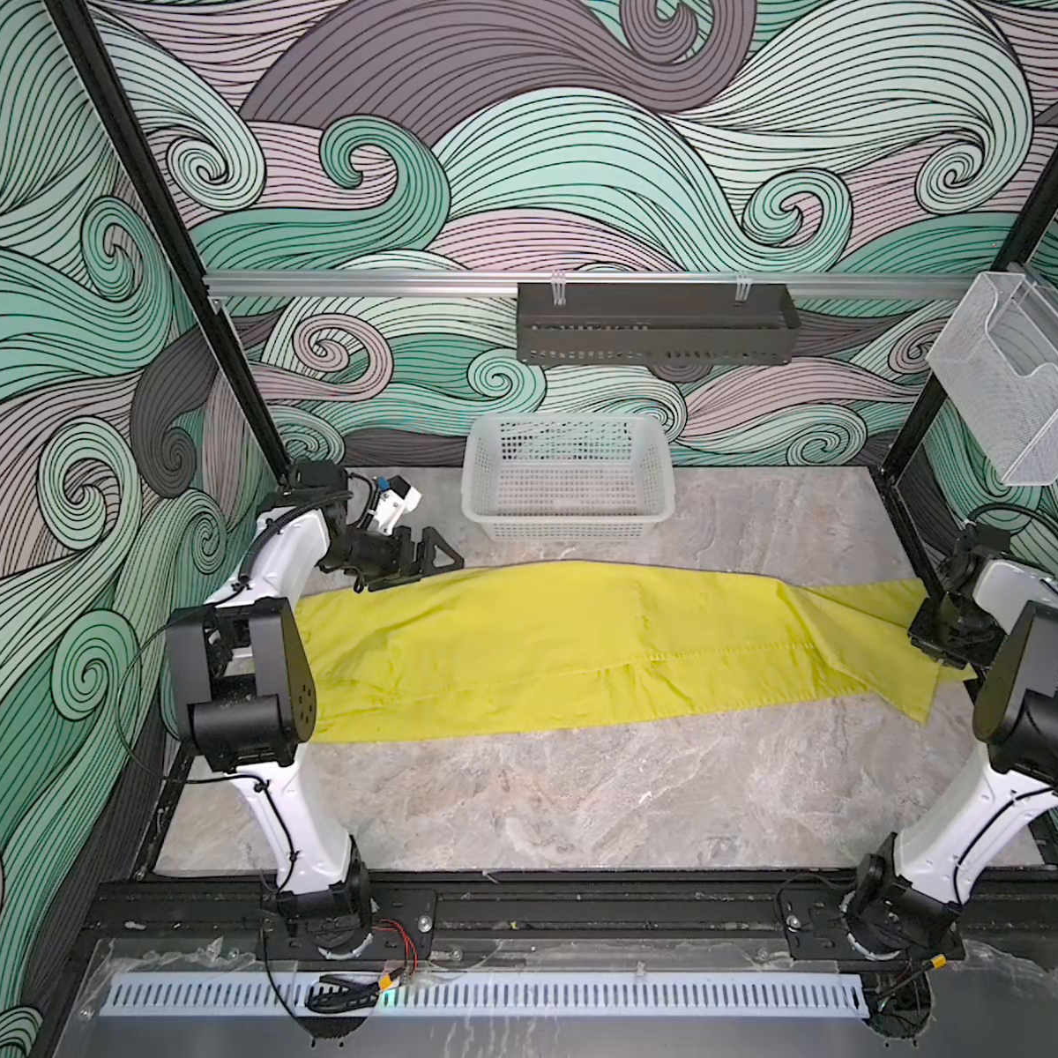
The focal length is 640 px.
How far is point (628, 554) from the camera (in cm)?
111.5
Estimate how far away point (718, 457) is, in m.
1.257
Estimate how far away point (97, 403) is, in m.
0.780
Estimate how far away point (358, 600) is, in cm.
101.3
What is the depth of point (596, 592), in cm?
102.4
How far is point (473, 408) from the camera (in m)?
1.175
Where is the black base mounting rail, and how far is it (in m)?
(124, 916), 0.772 m
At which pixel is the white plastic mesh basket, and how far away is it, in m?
(532, 479), 1.214 m
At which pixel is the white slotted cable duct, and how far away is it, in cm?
(126, 995), 71.1 cm
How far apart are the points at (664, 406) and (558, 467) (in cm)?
22.8
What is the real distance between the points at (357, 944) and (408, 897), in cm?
9.6
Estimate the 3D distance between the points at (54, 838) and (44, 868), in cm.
3.0
